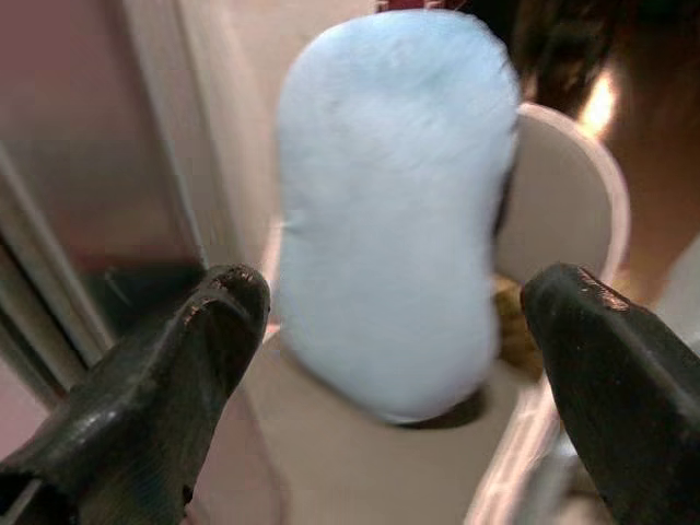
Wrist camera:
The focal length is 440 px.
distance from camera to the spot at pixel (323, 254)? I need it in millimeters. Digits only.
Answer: 494
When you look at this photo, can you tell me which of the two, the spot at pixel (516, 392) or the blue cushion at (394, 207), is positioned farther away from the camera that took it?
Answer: spot at pixel (516, 392)
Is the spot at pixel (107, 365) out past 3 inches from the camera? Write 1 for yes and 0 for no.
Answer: 0
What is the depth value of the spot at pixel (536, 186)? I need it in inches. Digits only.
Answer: 17
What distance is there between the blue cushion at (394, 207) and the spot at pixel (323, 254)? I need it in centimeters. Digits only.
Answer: 10
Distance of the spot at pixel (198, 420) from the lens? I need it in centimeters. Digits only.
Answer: 7
